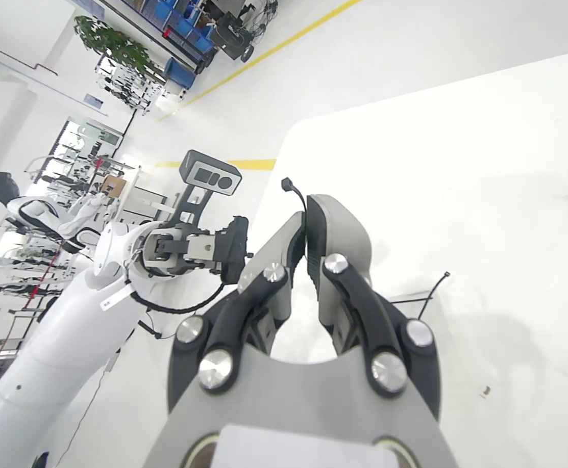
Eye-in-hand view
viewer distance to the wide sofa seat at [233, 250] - not visible
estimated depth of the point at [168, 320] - 93.7 inches
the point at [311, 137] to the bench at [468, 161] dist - 13.4 inches
